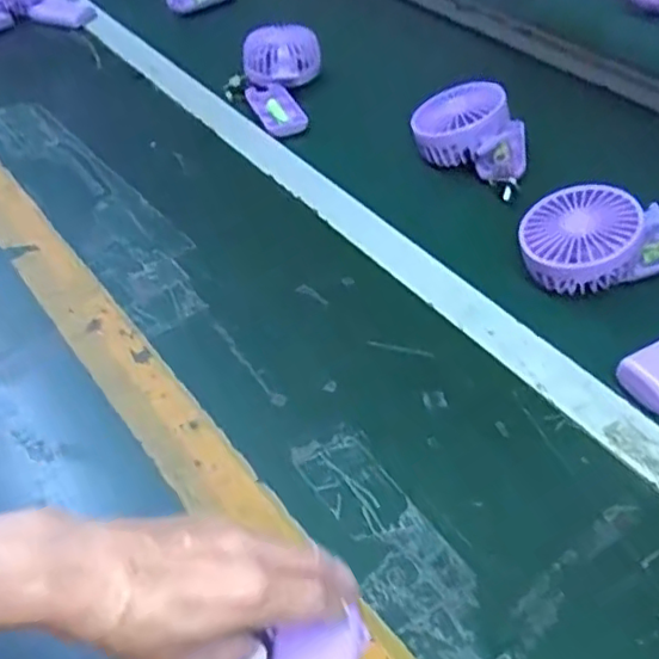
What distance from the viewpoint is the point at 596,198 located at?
580 millimetres

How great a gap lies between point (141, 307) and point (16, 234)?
161mm

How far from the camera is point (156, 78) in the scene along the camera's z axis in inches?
35.00

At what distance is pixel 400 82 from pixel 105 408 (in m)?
0.649

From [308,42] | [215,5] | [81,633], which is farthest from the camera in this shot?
[215,5]

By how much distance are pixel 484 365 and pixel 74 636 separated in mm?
335

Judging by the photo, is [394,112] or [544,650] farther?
[394,112]

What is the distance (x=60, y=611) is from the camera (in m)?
0.268

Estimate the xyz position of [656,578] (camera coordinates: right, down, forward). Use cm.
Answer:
(18.3, 14.0, 40.0)

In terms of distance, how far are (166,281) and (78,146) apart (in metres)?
0.289

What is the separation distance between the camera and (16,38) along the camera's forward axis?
103.1cm

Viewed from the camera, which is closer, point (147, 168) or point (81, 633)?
point (81, 633)

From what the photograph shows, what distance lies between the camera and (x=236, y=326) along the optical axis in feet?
1.800

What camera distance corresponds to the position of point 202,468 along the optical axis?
44.6 cm

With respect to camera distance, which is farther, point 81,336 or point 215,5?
point 215,5

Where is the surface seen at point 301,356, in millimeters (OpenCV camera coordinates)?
(-21, 20, 523)

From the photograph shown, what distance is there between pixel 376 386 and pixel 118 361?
0.190 metres

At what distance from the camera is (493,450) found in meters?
0.462

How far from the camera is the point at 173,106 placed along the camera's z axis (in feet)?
2.700

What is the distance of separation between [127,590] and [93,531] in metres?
0.033

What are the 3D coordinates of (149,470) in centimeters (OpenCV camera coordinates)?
(-11.5, 9.1, 44.4)

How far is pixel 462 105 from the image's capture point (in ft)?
2.313

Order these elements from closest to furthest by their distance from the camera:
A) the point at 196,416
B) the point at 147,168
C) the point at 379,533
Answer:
1. the point at 379,533
2. the point at 196,416
3. the point at 147,168
